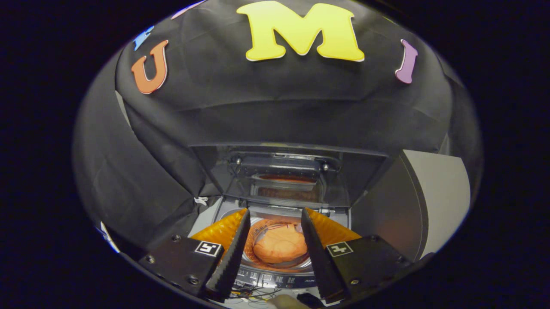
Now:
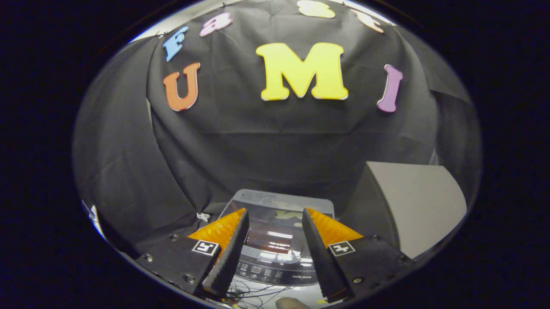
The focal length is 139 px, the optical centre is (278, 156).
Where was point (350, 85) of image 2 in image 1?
[366, 48]
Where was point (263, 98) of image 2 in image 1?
[249, 58]
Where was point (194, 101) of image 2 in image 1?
[164, 79]
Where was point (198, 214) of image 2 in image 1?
[196, 199]
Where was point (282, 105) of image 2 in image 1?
[276, 67]
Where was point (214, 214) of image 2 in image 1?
[211, 196]
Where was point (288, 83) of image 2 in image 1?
[284, 39]
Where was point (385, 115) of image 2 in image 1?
[401, 86]
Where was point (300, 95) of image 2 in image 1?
[302, 53]
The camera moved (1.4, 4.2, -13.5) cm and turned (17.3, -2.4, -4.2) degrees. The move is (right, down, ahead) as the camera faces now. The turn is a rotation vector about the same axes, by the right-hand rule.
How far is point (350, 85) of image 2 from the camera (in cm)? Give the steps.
Same point in image 1: (366, 48)
Lens distortion: too large to triangulate
Depth by eye: about 45.1 cm
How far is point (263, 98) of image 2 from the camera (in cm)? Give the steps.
Same point in image 1: (249, 58)
Lens distortion: too large to triangulate
Depth by eye: about 54.4 cm
